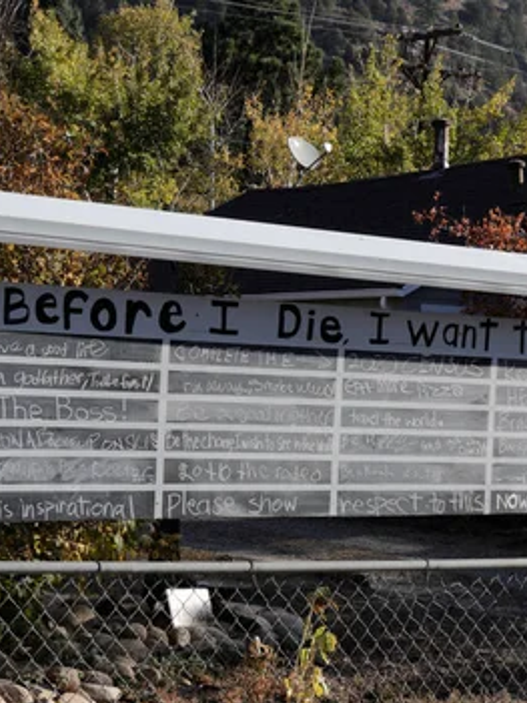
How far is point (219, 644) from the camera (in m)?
8.125
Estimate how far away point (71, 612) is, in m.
8.117
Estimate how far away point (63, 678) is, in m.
7.164
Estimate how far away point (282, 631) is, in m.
8.672
